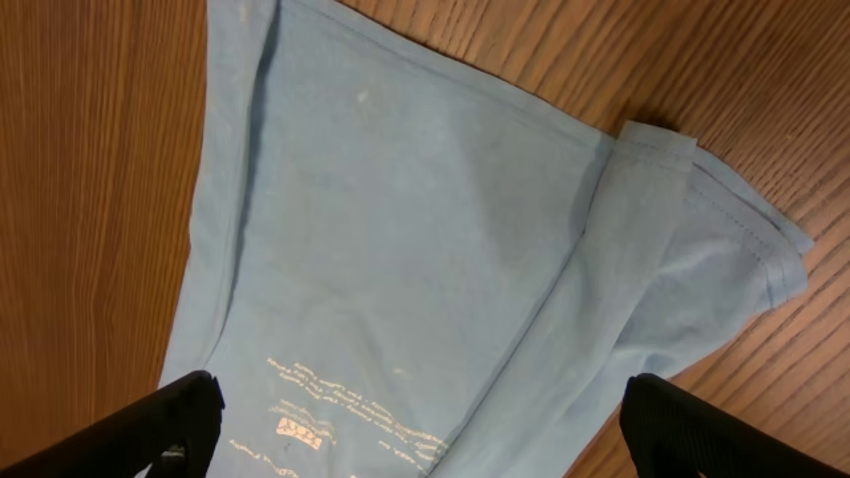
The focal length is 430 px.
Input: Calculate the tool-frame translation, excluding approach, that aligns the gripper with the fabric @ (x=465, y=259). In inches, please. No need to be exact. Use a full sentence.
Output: The in-plane displacement from the gripper axis to the fabric @ (x=465, y=259) amounts to 1 in right and 2 in down.
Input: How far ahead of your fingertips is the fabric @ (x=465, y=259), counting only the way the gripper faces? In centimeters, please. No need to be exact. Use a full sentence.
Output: Depth-wise, along the approach, the fabric @ (x=465, y=259) lies in front of the fingers by 16 cm.
